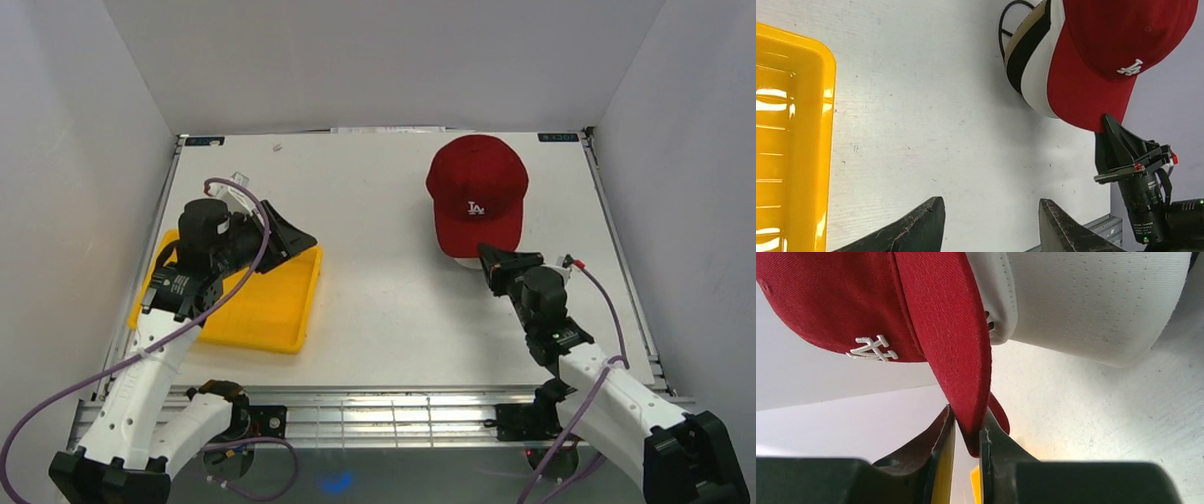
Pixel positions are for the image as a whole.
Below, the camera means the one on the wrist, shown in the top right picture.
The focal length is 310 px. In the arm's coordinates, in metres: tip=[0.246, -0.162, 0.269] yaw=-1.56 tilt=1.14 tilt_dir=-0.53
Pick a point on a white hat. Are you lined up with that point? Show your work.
White hat: at (1035, 76)
Going straight down, the gripper lands at: (816, 187)
Gap right in the image ≈ 0.232 m
Gap up in the image ≈ 0.148 m
Image right, in the arm's axes = (cos(yaw), sin(yaw)) = (cos(-1.56), sin(-1.56)) = (0.011, -1.000)
Image up, in the arm's axes = (-sin(yaw), cos(yaw)) = (1.000, 0.011)
Move = gap right * image right + gap up * image up = 0.232 * (0.011, -1.000) + 0.148 * (1.000, 0.011) = (0.151, -0.230) m
New position = tip + move = (0.246, -0.162) + (0.151, -0.230) = (0.397, -0.392) m
Length of the move = sqrt(0.151^2 + (-0.230)^2) = 0.275 m
Lined up (within 0.02 m)? 0.275 >= 0.02, so no
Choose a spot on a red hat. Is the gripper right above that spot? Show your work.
Red hat: at (1118, 42)
Going straight down, the gripper lands at: (816, 187)
Gap right in the image ≈ 0.248 m
Gap up in the image ≈ 0.169 m
Image right, in the arm's axes = (cos(yaw), sin(yaw)) = (cos(-1.56), sin(-1.56)) = (0.011, -1.000)
Image up, in the arm's axes = (-sin(yaw), cos(yaw)) = (1.000, 0.011)
Move = gap right * image right + gap up * image up = 0.248 * (0.011, -1.000) + 0.169 * (1.000, 0.011) = (0.172, -0.246) m
New position = tip + move = (0.246, -0.162) + (0.172, -0.246) = (0.418, -0.408) m
Length of the move = sqrt(0.172^2 + (-0.246)^2) = 0.300 m
Lined up (within 0.02 m)? 0.300 >= 0.02, so no
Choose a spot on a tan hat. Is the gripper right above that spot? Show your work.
Tan hat: at (1017, 45)
Going straight down, the gripper lands at: (816, 187)
Gap right in the image ≈ 0.221 m
Gap up in the image ≈ 0.194 m
Image right, in the arm's axes = (cos(yaw), sin(yaw)) = (cos(-1.56), sin(-1.56)) = (0.011, -1.000)
Image up, in the arm's axes = (-sin(yaw), cos(yaw)) = (1.000, 0.011)
Move = gap right * image right + gap up * image up = 0.221 * (0.011, -1.000) + 0.194 * (1.000, 0.011) = (0.196, -0.219) m
New position = tip + move = (0.246, -0.162) + (0.196, -0.219) = (0.442, -0.381) m
Length of the move = sqrt(0.196^2 + (-0.219)^2) = 0.294 m
Lined up (within 0.02 m)? 0.294 >= 0.02, so no
